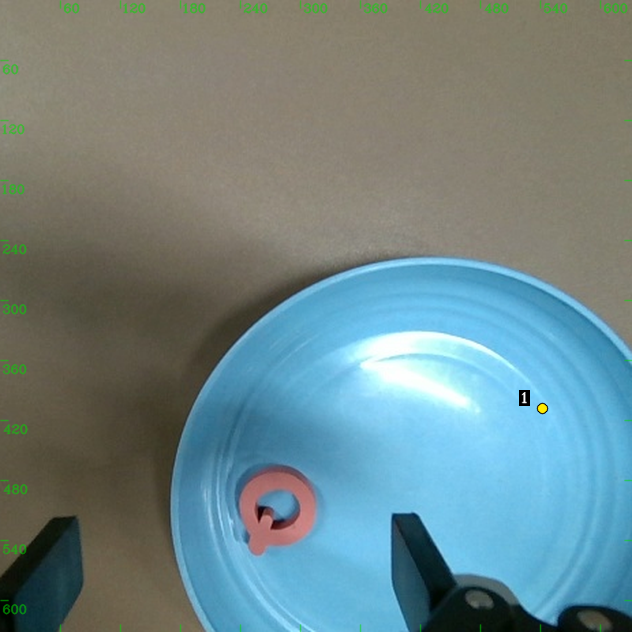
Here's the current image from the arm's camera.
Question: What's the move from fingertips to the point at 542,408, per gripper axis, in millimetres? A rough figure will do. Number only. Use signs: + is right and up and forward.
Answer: (125, 20, 59)

